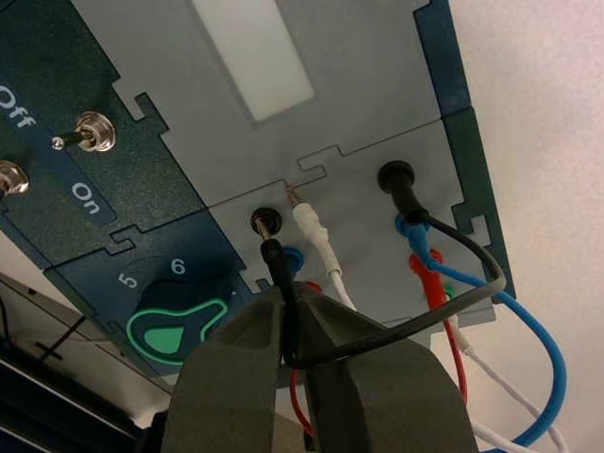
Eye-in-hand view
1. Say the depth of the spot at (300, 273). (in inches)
7.4 inches
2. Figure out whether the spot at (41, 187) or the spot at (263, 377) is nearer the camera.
The spot at (263, 377)
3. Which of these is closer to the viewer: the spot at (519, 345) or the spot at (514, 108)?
The spot at (514, 108)
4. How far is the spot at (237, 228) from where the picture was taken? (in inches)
6.9 inches
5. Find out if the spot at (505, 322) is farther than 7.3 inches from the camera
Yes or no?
Yes
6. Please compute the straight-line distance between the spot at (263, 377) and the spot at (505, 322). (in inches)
11.7 inches
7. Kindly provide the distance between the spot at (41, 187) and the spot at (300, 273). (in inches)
4.9 inches
